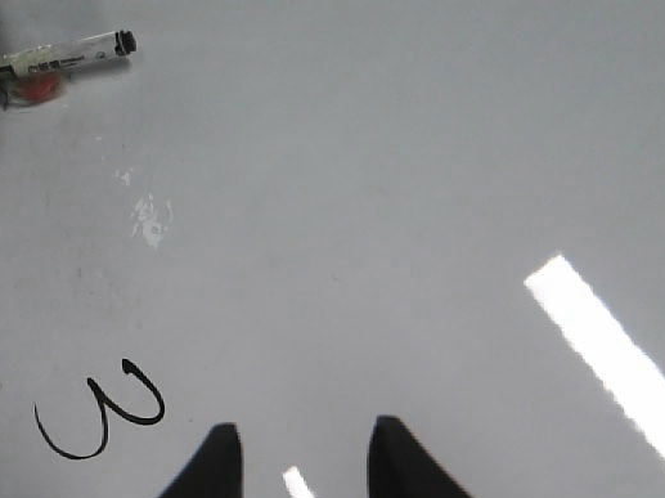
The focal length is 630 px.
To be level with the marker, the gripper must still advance 34.5cm.
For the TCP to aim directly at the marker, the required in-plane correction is 16.9cm left and 7.0cm up.
